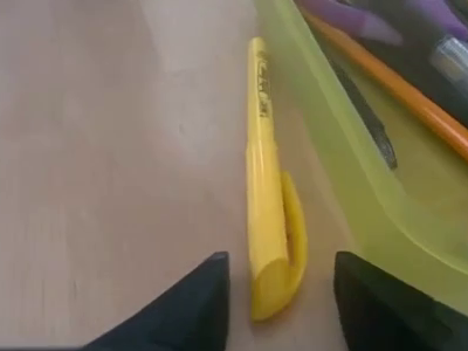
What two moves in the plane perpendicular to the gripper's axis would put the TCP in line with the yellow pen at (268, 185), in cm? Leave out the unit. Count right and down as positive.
(-0.6, -2.2)

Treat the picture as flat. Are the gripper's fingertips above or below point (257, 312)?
above

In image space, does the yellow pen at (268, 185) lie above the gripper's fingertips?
yes

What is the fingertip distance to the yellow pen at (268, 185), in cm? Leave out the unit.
2.7

